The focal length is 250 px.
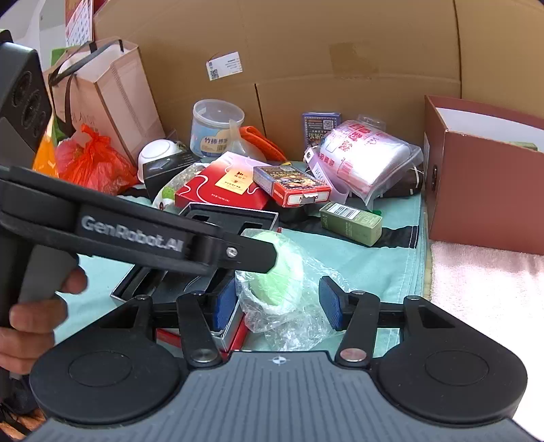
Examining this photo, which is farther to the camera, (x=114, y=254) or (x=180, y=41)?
(x=180, y=41)

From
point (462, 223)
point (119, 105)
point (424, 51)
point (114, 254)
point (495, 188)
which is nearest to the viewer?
point (114, 254)

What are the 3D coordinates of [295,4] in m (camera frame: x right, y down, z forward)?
(0.024, -0.330, 0.284)

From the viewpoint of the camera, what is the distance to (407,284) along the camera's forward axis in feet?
0.585

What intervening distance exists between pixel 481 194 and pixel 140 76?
56.2cm

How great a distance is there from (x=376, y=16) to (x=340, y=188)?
262 millimetres

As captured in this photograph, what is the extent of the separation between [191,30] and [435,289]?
55.7 cm

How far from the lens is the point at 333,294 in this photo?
0.105m

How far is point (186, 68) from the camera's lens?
1.416 feet

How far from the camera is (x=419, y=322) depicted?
0.067m

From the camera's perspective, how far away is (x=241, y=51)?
0.369m

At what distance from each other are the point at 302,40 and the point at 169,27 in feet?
0.995

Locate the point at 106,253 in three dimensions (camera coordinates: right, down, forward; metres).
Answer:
(-0.053, 0.010, 0.065)

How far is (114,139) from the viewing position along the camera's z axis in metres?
0.417

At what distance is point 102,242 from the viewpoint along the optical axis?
63 mm

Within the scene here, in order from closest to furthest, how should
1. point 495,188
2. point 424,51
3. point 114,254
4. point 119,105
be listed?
point 114,254, point 495,188, point 424,51, point 119,105

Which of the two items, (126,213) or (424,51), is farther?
(424,51)

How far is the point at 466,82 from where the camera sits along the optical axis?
0.246 metres

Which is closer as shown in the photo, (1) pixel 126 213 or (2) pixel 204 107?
(1) pixel 126 213

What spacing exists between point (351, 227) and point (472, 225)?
0.395ft

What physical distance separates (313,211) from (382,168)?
0.301 feet

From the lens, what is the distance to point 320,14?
28.3cm

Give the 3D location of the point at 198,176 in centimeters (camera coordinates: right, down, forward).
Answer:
(-10.6, -5.6, 31.3)
